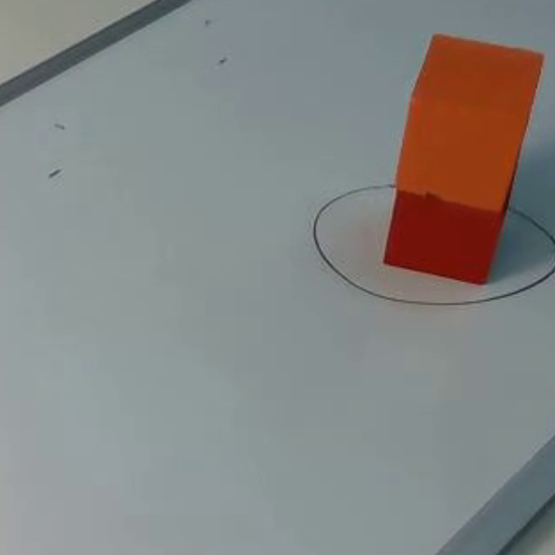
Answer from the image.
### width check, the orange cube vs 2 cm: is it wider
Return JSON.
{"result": true}

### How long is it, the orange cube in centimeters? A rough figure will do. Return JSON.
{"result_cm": 11}

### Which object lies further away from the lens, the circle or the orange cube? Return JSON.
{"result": "circle"}

